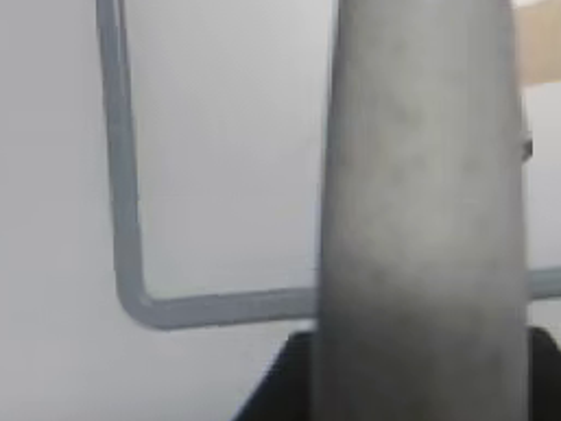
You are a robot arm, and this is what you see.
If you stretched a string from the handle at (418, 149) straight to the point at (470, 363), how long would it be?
about 1.9 centimeters
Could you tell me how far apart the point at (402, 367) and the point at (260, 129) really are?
about 23.3 centimeters
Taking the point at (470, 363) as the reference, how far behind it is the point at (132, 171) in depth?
about 23.5 centimeters
